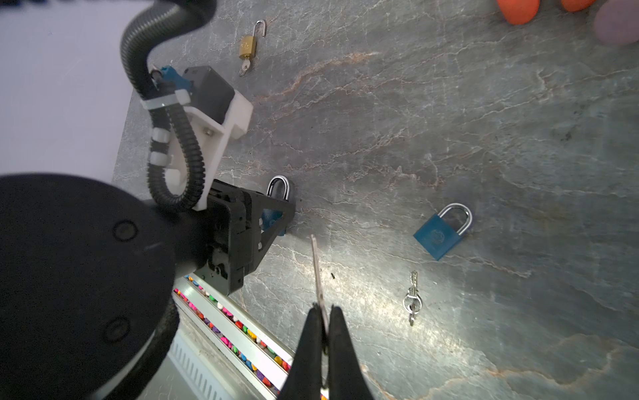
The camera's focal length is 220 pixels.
- What's your best estimate of how long the blue padlock located at (x=436, y=235) is? Measure in centimetres. Digits only.
= 4.3
